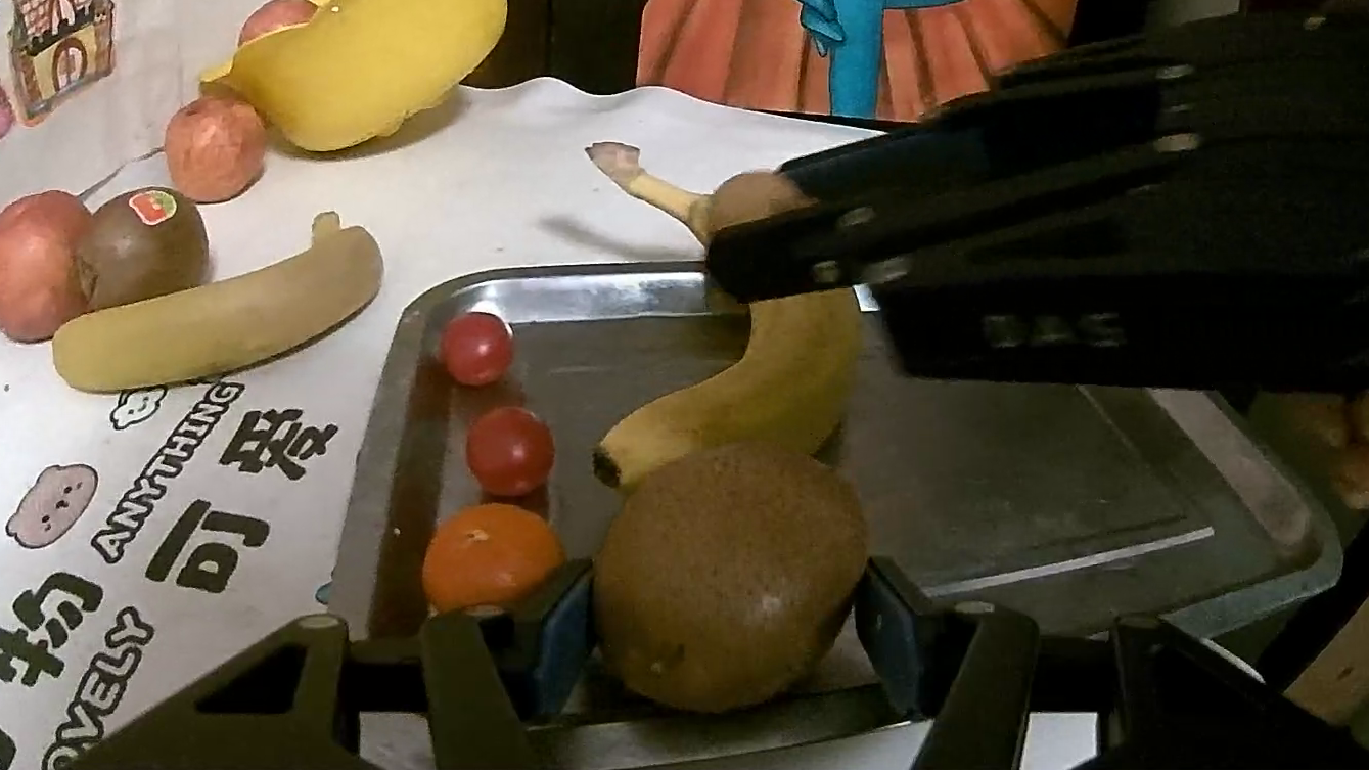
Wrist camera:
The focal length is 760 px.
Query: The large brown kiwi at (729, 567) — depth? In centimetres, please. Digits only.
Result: 13.3
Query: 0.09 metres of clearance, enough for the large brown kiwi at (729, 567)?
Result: Yep.
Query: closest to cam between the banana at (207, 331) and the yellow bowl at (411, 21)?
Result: banana
